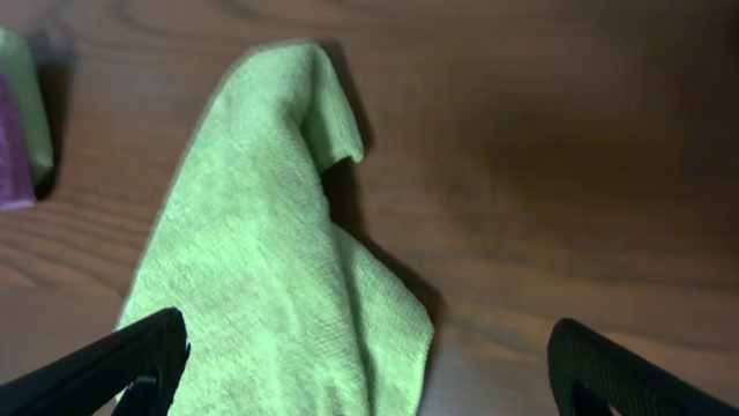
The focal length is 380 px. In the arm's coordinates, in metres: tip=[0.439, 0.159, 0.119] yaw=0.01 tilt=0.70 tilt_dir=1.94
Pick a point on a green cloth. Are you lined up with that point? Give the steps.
Green cloth: pixel (312, 329)
Spot straight below the gripper: (427, 315)
Error right in the picture ≈ -0.064 m
Error up in the picture ≈ -0.009 m
Picture right, in the arm's axes = (cos(yaw), sin(yaw)) = (cos(0.01), sin(0.01)) = (1.000, 0.010)
Picture up, in the arm's axes = (-sin(yaw), cos(yaw)) = (-0.010, 1.000)
Move = error right × picture right + error up × picture up = -0.064 × (1.000, 0.010) + (-0.009) × (-0.010, 1.000) = (-0.064, -0.010) m
Goal = tip + move = (0.439, 0.159) + (-0.064, -0.010) = (0.375, 0.149) m
Distance to move = √((-0.064)² + (-0.010)²) = 0.065 m
Lined up (within 0.02 m)? 0.065 ≥ 0.02, so no
